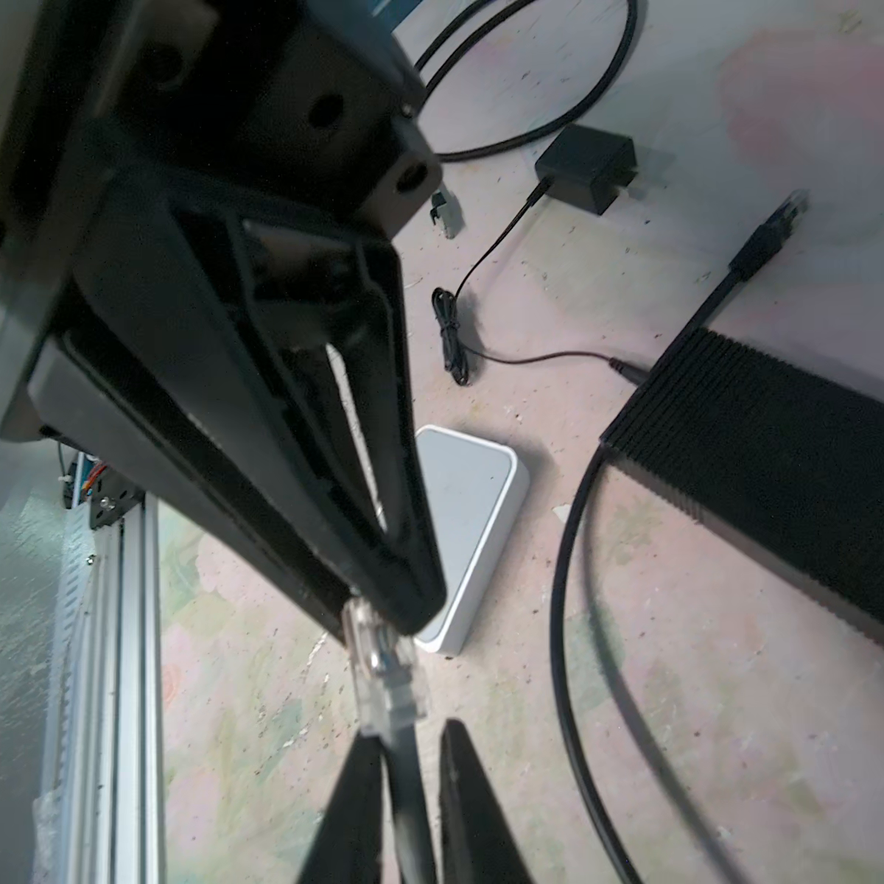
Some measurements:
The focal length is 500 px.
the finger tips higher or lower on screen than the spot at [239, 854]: Higher.
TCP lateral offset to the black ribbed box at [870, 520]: Right: 16.2 cm.
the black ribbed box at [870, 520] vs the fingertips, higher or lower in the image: Higher.
